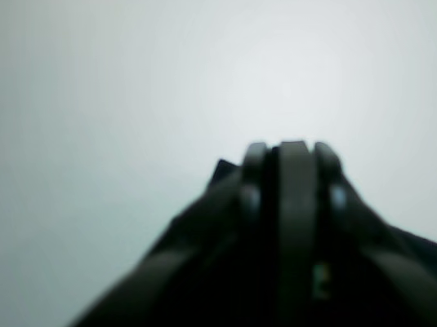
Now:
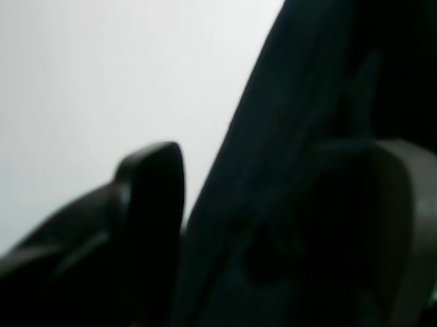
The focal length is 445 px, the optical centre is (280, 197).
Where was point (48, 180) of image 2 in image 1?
out of view
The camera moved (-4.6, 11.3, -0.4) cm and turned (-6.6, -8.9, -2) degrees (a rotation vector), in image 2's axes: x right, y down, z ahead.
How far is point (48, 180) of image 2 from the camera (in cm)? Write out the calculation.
Same point in image 1: out of view, so can't triangulate
Estimated depth ≈ 15.9 cm
